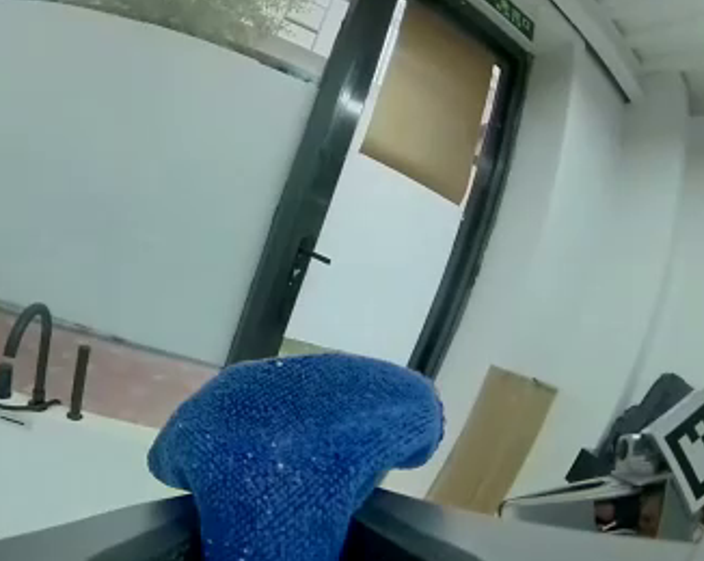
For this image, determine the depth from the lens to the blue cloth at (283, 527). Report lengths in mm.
60 millimeters, roughly.
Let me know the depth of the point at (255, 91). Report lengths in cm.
That's 110.8 centimeters.
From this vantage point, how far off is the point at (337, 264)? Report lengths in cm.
133.0 centimeters, roughly.
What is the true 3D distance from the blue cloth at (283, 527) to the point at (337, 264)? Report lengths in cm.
About 127.7 centimeters.
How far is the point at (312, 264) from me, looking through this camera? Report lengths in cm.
Its depth is about 128.2 centimeters.
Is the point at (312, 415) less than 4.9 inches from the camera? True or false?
true
